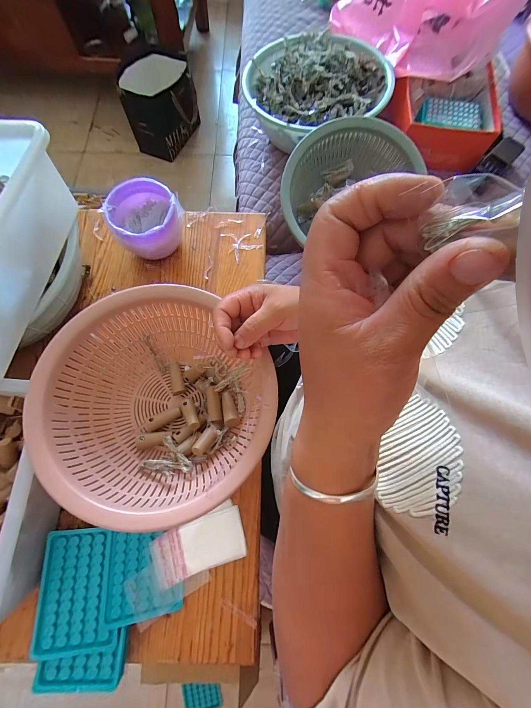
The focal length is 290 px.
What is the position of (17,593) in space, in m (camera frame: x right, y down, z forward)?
(-0.287, 0.277, 0.331)

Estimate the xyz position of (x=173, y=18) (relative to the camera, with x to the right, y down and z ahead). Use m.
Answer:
(-0.368, -1.344, 1.148)

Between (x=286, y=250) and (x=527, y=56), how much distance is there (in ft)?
2.23

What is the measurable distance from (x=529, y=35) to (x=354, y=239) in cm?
95.4

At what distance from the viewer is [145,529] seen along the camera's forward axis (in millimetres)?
297

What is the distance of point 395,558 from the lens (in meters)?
0.18

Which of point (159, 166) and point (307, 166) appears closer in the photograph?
point (307, 166)

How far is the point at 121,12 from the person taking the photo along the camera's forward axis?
1222mm

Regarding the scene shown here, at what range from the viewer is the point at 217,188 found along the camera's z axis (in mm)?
1295

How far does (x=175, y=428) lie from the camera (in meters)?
0.43

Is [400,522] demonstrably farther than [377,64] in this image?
No

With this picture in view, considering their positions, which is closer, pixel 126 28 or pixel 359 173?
pixel 359 173

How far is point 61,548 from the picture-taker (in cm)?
36.8

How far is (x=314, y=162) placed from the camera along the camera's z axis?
1.976 feet

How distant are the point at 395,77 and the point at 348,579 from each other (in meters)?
0.85

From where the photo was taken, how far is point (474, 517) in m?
0.16

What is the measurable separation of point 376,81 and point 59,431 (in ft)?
2.94

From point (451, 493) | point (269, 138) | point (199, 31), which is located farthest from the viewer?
point (199, 31)

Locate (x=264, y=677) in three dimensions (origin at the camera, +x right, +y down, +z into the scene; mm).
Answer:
(-2, 877, 775)

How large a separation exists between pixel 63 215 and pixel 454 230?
475 mm

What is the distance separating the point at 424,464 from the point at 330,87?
29.94 inches

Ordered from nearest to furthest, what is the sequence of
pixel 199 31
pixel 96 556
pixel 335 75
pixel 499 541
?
pixel 499 541 < pixel 96 556 < pixel 335 75 < pixel 199 31

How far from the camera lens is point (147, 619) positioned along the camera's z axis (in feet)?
1.17
